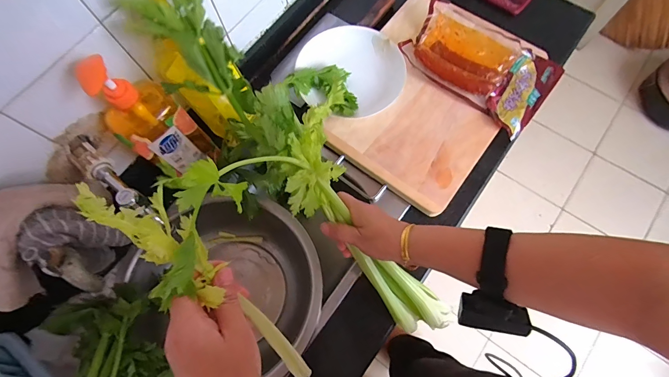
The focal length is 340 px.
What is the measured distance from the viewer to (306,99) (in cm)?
62.1

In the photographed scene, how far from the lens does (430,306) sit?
507 mm

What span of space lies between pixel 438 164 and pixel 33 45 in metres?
0.575

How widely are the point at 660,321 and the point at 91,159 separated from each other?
2.139 ft

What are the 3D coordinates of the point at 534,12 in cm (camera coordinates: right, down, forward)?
(43.3, -38.2, 73.7)

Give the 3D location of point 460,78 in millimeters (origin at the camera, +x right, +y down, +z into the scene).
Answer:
(232, -202, 627)

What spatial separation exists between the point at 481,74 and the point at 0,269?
2.455 feet

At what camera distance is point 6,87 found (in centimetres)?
38.2

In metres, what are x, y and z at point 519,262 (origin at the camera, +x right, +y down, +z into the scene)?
(0.180, 0.072, 0.333)

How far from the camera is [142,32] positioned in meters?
0.416

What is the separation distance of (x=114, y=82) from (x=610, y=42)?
2320 mm

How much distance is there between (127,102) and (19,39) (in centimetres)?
11.5

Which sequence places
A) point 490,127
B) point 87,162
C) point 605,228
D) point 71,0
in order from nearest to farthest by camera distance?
point 71,0 → point 87,162 → point 490,127 → point 605,228

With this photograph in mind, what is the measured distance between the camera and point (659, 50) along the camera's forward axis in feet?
5.598

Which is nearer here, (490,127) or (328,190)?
(328,190)

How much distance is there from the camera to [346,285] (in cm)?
55.5

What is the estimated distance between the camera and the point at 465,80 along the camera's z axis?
24.62 inches

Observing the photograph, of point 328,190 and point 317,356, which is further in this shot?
point 317,356

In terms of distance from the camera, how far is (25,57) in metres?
0.383

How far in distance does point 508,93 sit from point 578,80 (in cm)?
141.8

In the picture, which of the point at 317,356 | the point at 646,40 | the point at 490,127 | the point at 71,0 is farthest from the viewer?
the point at 646,40

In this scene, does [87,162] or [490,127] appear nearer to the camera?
[87,162]

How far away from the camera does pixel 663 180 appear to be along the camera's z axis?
1482mm
